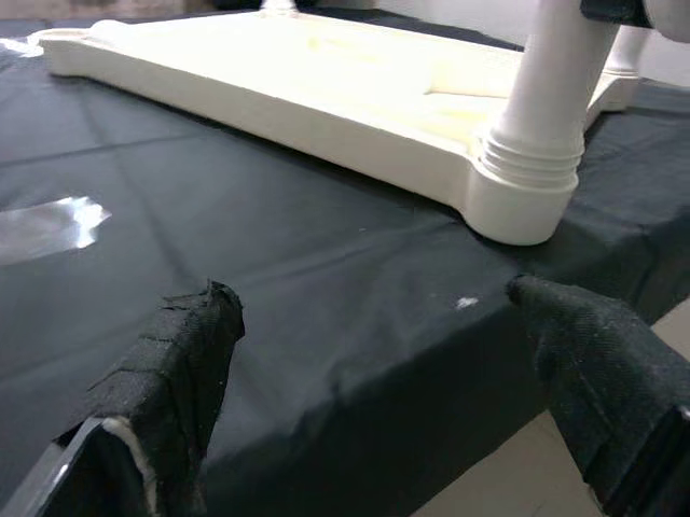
The z-distance from the camera to the spot at x=188, y=388 is 72 millimetres.
The distance between the lens and the spot at x=524, y=206 is 228 millimetres.
Out of the spot at x=39, y=330 and the spot at x=184, y=241, the one further from the camera is the spot at x=184, y=241.
